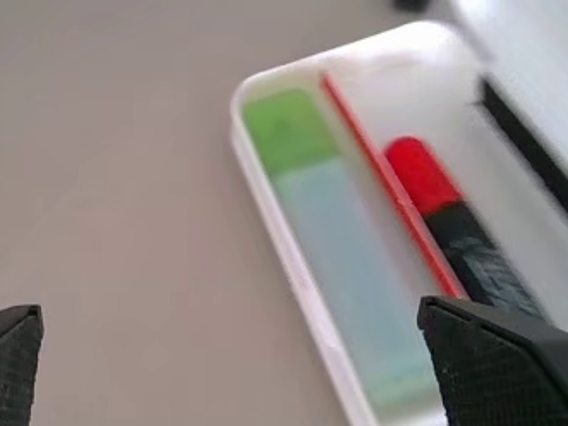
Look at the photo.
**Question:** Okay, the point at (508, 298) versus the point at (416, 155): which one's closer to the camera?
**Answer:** The point at (508, 298) is closer to the camera.

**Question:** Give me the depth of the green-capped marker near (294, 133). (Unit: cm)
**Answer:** Somewhere near 23.4 cm.

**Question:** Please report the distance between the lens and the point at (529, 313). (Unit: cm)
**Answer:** It's about 19.2 cm away.

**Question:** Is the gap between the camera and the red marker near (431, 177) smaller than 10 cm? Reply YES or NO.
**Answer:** NO

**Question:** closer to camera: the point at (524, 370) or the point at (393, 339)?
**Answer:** I'd say the point at (524, 370).

